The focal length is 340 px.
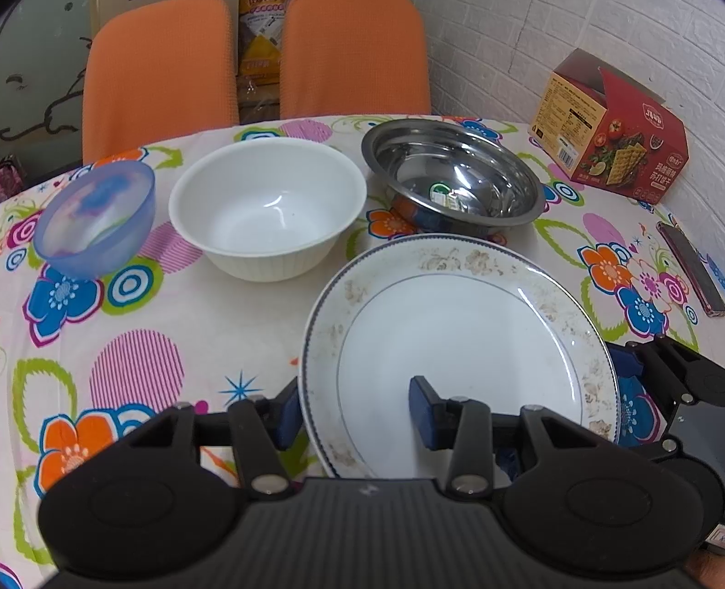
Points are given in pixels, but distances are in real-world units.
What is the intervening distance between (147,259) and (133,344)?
0.068m

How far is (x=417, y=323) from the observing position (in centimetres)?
19.5

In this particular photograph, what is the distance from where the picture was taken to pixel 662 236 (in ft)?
1.112

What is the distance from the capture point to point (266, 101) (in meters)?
0.845

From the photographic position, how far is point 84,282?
0.607 ft

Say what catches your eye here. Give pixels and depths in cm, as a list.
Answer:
- white bowl (267,206): 24.2 cm
- steel bowl (452,173): 27.5 cm
- flowered tablecloth (146,318): 17.8 cm
- red cracker box (613,131): 29.3 cm
- small blue bowl (95,218): 22.0 cm

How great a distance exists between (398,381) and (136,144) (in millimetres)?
765

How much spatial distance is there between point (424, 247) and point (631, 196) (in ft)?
1.392

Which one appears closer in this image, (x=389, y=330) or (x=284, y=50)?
(x=389, y=330)

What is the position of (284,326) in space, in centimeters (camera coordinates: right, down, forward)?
(-4.5, 1.8, 19.0)

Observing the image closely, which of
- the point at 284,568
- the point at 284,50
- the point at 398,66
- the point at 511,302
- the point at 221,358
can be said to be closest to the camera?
the point at 284,568

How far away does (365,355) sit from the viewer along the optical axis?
0.175m

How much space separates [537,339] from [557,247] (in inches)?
4.82

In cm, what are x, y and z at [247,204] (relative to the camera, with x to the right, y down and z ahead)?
(-8.4, -6.6, 23.5)

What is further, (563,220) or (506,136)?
(506,136)

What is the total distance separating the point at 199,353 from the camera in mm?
172

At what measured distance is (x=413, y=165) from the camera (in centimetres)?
26.7

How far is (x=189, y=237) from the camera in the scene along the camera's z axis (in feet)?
0.517
